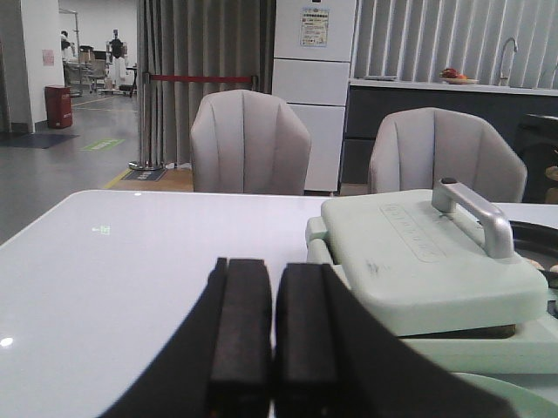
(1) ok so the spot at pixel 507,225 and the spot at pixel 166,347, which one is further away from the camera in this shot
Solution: the spot at pixel 507,225
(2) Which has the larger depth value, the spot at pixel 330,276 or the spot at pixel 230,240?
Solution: the spot at pixel 230,240
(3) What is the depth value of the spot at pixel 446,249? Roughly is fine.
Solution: 0.42 m
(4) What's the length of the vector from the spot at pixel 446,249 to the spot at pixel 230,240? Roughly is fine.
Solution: 0.36 m
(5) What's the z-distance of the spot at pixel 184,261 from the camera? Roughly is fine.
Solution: 0.60 m
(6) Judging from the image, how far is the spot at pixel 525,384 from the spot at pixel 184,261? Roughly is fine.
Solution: 0.42 m
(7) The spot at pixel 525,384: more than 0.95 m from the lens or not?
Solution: no
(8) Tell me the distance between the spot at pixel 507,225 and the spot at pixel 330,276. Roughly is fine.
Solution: 0.35 m
